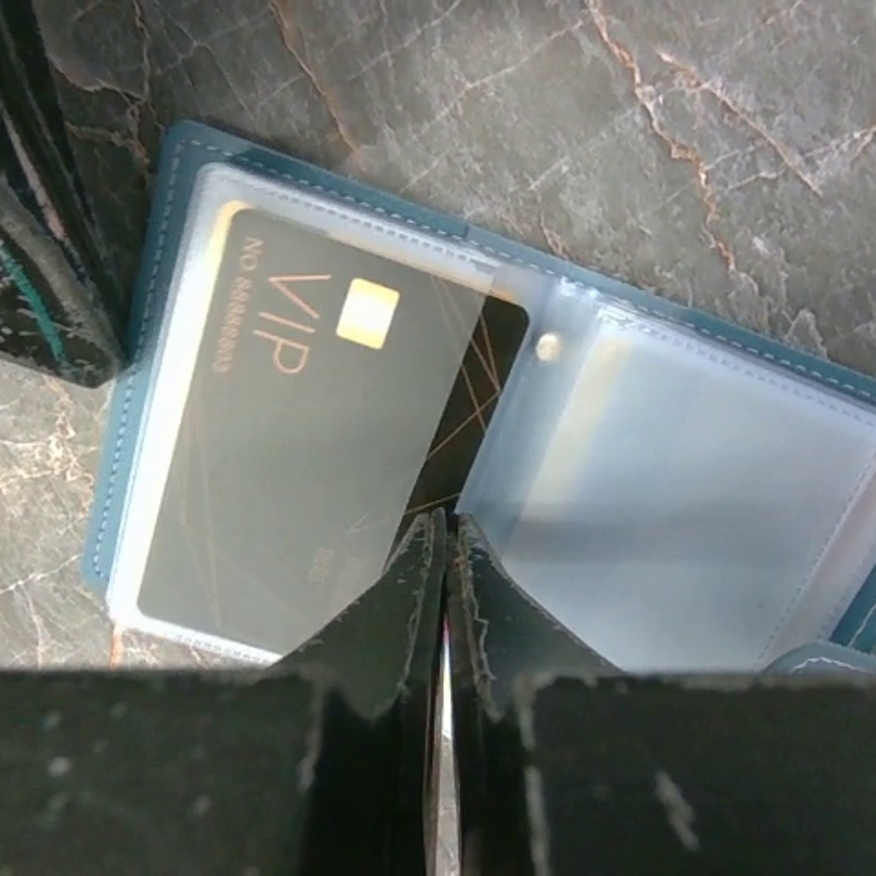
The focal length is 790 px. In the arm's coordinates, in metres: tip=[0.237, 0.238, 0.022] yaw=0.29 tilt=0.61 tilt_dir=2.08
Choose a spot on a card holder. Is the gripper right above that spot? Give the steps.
Card holder: pixel (712, 484)
Spot straight below the gripper: (457, 501)
Offset right in the image ≈ 0.048 m
Offset up in the image ≈ 0.010 m
Image right, in the arm's axes = (cos(yaw), sin(yaw)) = (cos(0.29), sin(0.29)) = (0.958, 0.286)
Image up, in the arm's axes = (-sin(yaw), cos(yaw)) = (-0.286, 0.958)
Move = offset right × image right + offset up × image up = 0.048 × (0.958, 0.286) + 0.010 × (-0.286, 0.958) = (0.043, 0.023) m
Goal = tip + move = (0.237, 0.238) + (0.043, 0.023) = (0.280, 0.261) m
Distance to move = √(0.043² + 0.023²) = 0.049 m
Lined up (within 0.02 m)? 0.049 ≥ 0.02, so no
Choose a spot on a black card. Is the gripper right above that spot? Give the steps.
Black card: pixel (358, 351)
Spot straight below the gripper: (457, 501)
Offset right in the image ≈ -0.017 m
Offset up in the image ≈ 0.033 m
Image right, in the arm's axes = (cos(yaw), sin(yaw)) = (cos(0.29), sin(0.29)) = (0.958, 0.286)
Image up, in the arm's axes = (-sin(yaw), cos(yaw)) = (-0.286, 0.958)
Move = offset right × image right + offset up × image up = -0.017 × (0.958, 0.286) + 0.033 × (-0.286, 0.958) = (-0.026, 0.027) m
Goal = tip + move = (0.237, 0.238) + (-0.026, 0.027) = (0.211, 0.265) m
Distance to move = √((-0.026)² + 0.027²) = 0.037 m
Lined up (within 0.02 m)? 0.037 ≥ 0.02, so no
